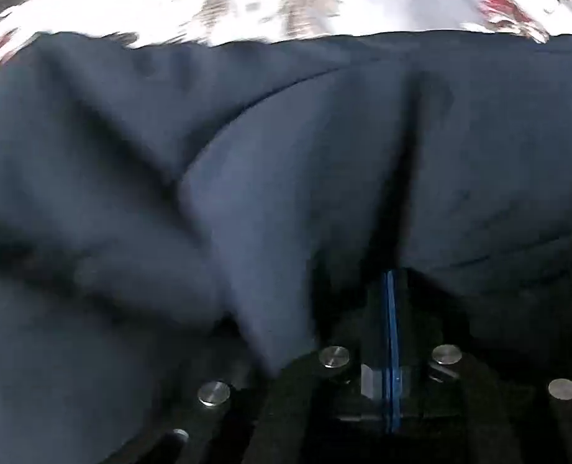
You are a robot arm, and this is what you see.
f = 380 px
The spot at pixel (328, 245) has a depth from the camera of 11.8 centimetres.
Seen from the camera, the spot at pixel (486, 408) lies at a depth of 6.1 centimetres.
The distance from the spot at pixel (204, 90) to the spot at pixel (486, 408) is 12.4 centimetres.
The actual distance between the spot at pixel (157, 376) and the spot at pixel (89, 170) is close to 7.2 centimetres.
